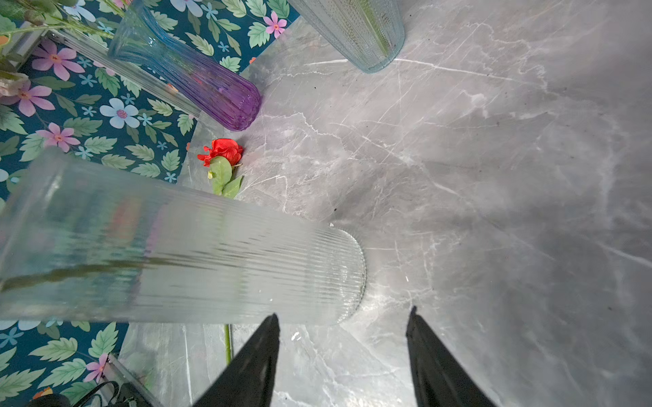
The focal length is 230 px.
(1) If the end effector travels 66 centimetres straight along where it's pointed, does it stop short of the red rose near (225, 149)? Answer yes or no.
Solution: No.
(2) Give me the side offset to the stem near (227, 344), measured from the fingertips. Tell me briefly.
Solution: Should be 14.7 centimetres to the left.
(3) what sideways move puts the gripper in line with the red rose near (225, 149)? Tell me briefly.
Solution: Looks like 21.7 centimetres to the left.
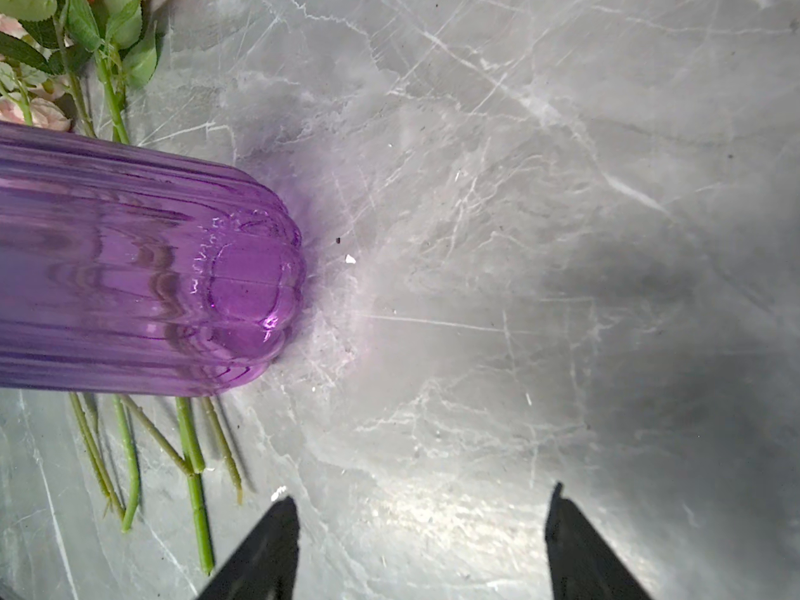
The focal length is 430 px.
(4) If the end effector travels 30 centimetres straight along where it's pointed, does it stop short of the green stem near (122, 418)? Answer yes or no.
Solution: No.
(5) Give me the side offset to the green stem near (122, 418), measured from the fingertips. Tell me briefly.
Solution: Should be 19.6 centimetres to the left.
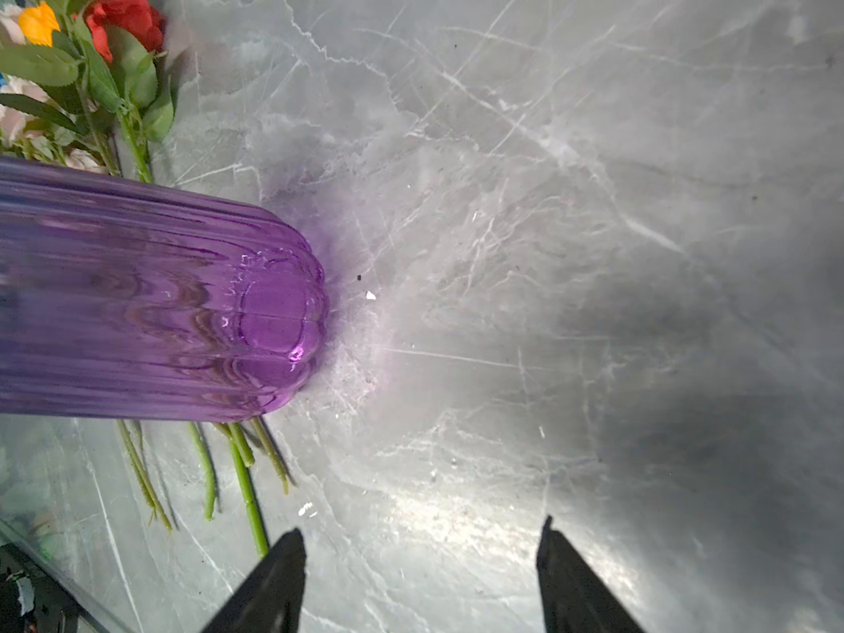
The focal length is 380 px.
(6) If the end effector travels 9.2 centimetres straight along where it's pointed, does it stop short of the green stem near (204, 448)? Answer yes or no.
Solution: Yes.
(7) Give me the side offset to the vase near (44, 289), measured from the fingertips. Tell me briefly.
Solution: Should be 12.5 centimetres to the left.
